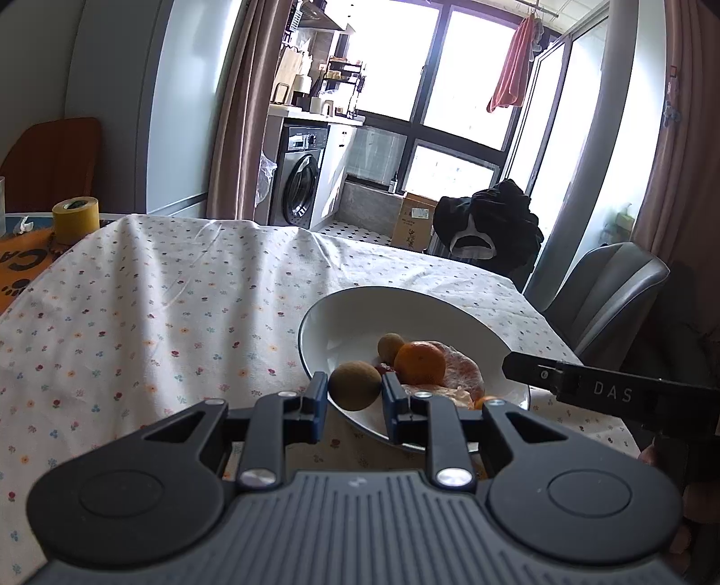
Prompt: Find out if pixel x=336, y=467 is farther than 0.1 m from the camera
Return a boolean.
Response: true

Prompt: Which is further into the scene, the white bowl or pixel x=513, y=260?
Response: pixel x=513, y=260

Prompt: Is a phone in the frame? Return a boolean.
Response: false

